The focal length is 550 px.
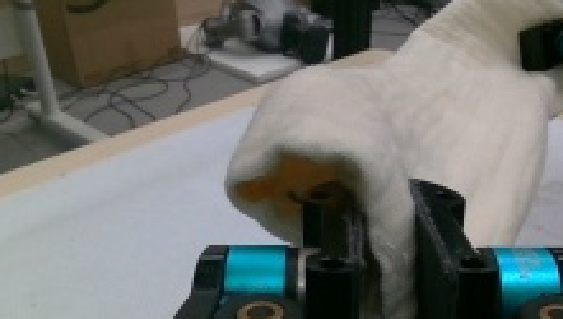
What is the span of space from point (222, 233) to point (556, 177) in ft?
0.902

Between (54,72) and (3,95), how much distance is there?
332 millimetres

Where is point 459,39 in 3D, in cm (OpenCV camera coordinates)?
(9.7, -6.5, 29.7)

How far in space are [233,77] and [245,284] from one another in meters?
2.493

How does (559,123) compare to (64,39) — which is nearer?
(559,123)

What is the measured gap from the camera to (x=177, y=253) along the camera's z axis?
0.363 m

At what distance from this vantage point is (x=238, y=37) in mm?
2696

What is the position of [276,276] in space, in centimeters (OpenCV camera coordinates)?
(-0.1, 1.8, 8.3)

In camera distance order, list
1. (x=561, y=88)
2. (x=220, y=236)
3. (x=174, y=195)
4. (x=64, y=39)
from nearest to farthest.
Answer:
(x=561, y=88)
(x=220, y=236)
(x=174, y=195)
(x=64, y=39)

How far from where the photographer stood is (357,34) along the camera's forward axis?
1680 mm

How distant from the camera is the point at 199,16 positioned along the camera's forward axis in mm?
3015

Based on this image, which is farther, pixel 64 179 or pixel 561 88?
pixel 64 179

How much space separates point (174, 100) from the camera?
2.304 metres

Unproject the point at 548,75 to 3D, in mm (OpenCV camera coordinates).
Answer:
(146, -46, 294)

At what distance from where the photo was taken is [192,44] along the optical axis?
2800 mm

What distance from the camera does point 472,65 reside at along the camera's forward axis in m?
0.286

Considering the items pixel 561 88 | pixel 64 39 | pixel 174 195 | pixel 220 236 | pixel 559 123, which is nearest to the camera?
pixel 561 88

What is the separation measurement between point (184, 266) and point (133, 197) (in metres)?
0.096

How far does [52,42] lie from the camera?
240.3cm

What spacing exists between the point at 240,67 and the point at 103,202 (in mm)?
2166

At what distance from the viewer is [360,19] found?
1.685m

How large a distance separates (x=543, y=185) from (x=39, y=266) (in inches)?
14.70

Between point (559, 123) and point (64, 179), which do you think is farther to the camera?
point (559, 123)
